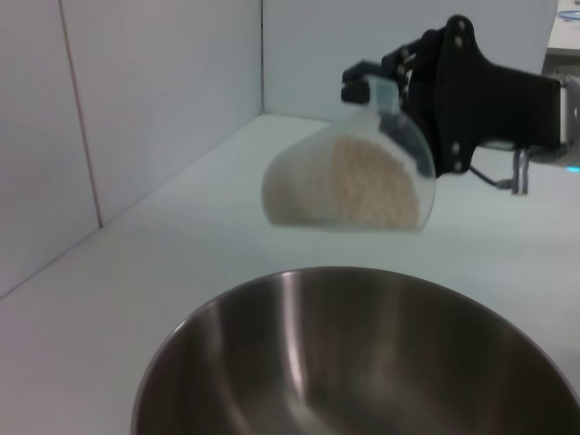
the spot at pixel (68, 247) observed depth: 21.6in
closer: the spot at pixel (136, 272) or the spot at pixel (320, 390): The spot at pixel (320, 390)
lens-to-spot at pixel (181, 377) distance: 12.4in
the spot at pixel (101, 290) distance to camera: 19.4in
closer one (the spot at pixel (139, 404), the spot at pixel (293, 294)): The spot at pixel (139, 404)
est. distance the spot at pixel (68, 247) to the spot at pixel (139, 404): 12.6in
